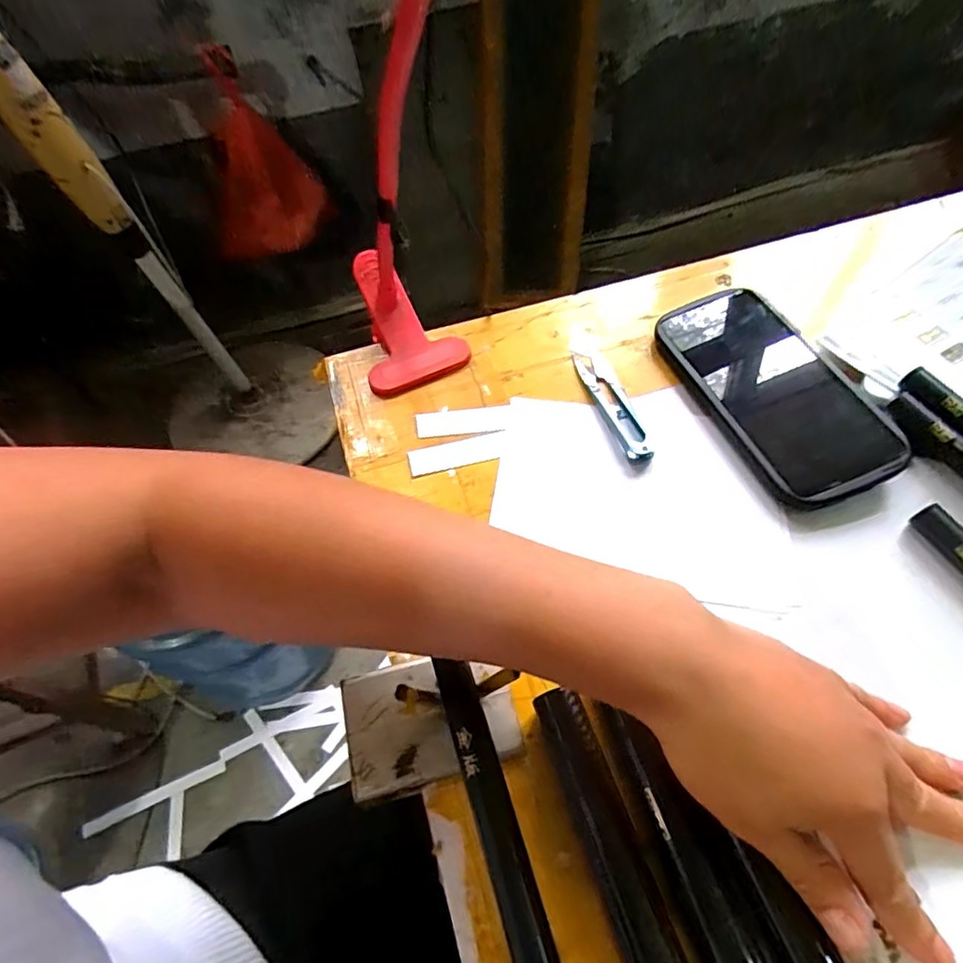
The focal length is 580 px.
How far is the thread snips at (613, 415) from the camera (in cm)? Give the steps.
Endpoints: (579, 353), (645, 462)
Actual span ≈ 8.4 cm
Span in pixels = √((645 − 579)² + (462 − 353)²) = 127 px
Distance = focal length × actual span ÷ span in pixels = 580 × 8.4 ÷ 127 = 38.4 cm
